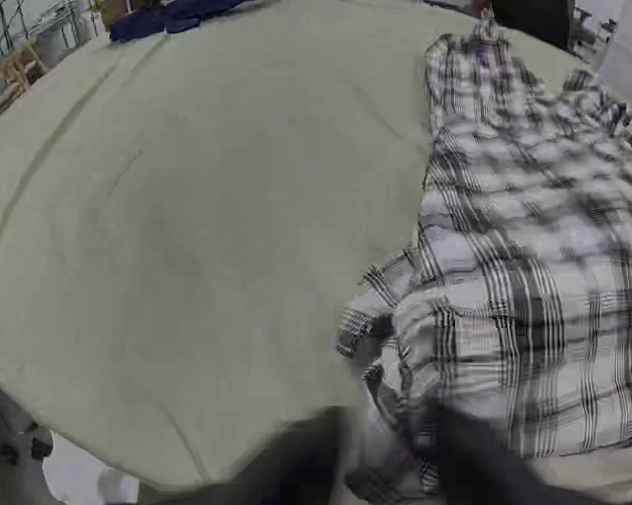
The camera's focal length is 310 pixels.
Input: Quick one: depth of pixel (593, 41)?
(A) 1.931 meters
(B) 3.777 meters
Output: (A) 1.931 meters
Input: I wonder if pixel (419, 15) is further away from the camera than pixel (516, 22).
(A) No
(B) Yes
Output: (A) No
Input: Seen from the camera, which is farther off, pixel (629, 95) or pixel (469, 20)?
(A) pixel (469, 20)
(B) pixel (629, 95)
Output: (B) pixel (629, 95)
Input: Report the point-to-point distance between pixel (469, 20) and pixel (419, 15).
(A) 0.087 meters
(B) 0.043 meters
(C) 0.179 meters
(D) 0.021 meters
Output: (C) 0.179 meters
